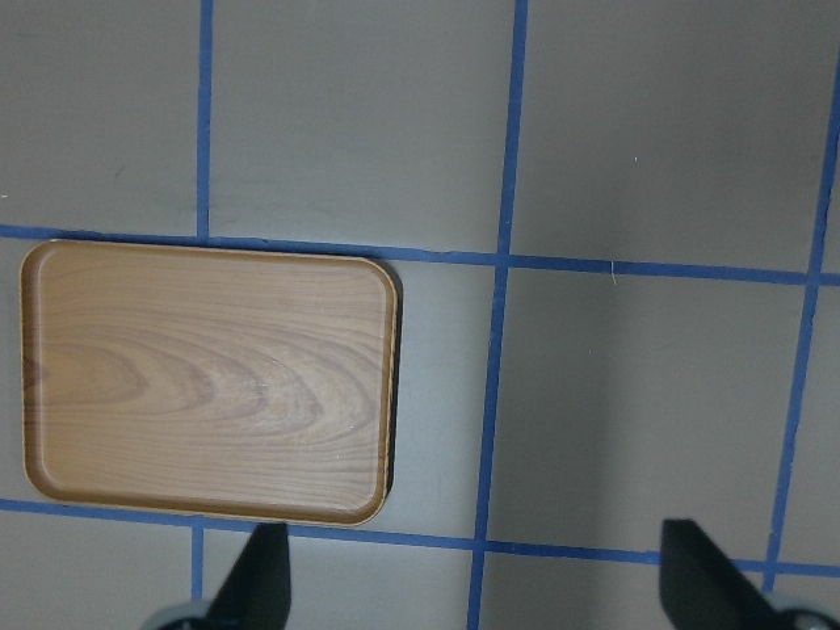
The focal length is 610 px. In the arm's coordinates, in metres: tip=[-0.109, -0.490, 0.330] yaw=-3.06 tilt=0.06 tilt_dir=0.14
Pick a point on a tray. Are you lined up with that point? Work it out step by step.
Tray: pixel (205, 381)
Spot straight below the gripper: (462, 342)
Error right in the picture ≈ -0.215 m
Error up in the picture ≈ -0.032 m
Picture right, in the arm's axes = (cos(yaw), sin(yaw)) = (cos(-3.06), sin(-3.06)) = (-0.997, -0.082)
Picture up, in the arm's axes = (-sin(yaw), cos(yaw)) = (0.082, -0.997)
Move = error right * picture right + error up * picture up = -0.215 * (-0.997, -0.082) + (-0.032) * (0.082, -0.997) = (0.212, 0.050) m
New position = tip + move = (-0.109, -0.490) + (0.212, 0.050) = (0.103, -0.440) m
Length of the move = sqrt(0.212^2 + 0.050^2) = 0.218 m
Lined up (within 0.02 m)? 0.218 >= 0.02, so no
